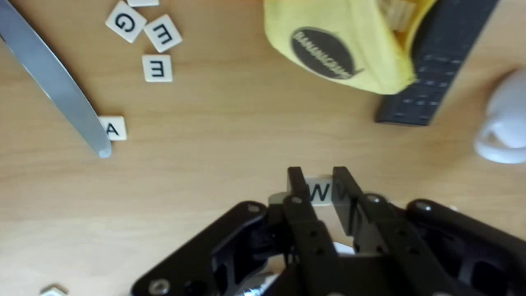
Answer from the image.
For the tile versus the yellow bag, the deeper object is the tile.
Measured from the camera, the knife is 21 cm away.
